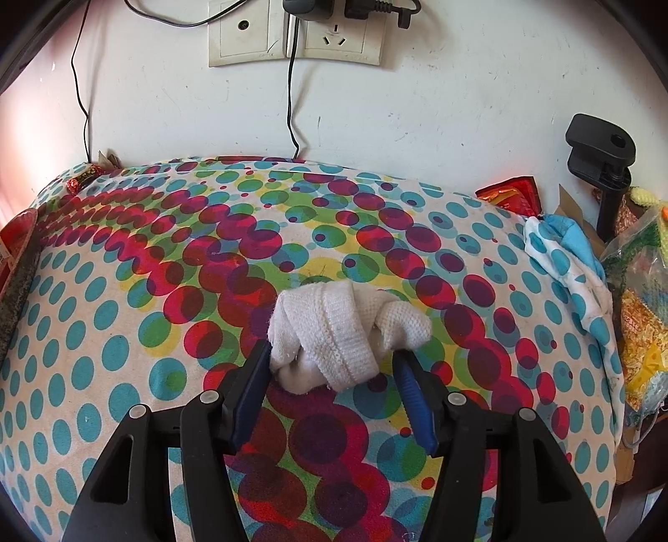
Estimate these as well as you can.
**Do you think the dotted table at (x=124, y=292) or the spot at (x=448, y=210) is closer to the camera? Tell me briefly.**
The dotted table at (x=124, y=292), by the look of it.

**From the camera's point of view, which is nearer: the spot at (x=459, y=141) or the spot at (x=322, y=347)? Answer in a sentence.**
The spot at (x=322, y=347) is in front.

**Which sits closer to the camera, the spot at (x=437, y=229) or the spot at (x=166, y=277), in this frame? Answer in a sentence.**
The spot at (x=166, y=277) is nearer.

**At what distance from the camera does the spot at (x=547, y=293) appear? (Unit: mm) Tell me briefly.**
167 mm or so.

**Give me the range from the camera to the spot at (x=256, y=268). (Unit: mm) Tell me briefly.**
Somewhere near 160 mm.

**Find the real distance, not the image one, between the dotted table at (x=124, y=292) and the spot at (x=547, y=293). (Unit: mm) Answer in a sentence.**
My estimate is 337 mm.

